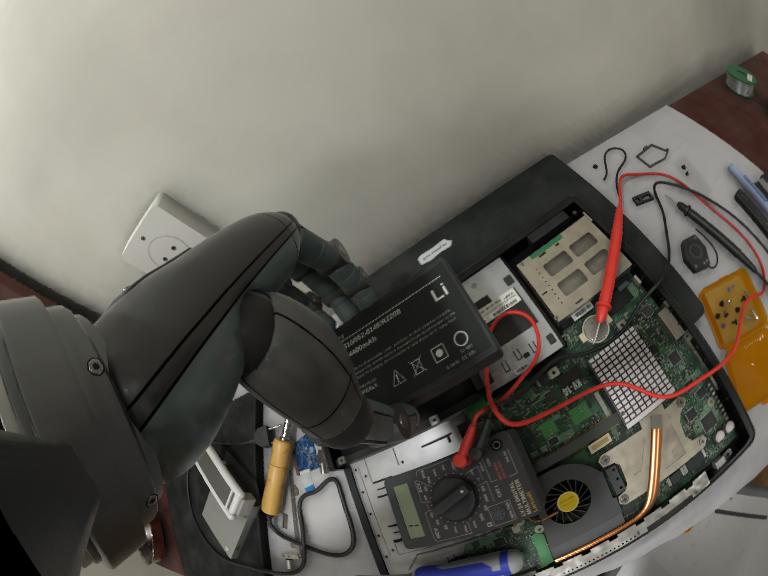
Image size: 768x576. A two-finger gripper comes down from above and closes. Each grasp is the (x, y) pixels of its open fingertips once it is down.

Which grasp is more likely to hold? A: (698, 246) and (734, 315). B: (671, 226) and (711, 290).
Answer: B

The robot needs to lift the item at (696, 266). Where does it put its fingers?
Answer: [[683, 229], [706, 283]]

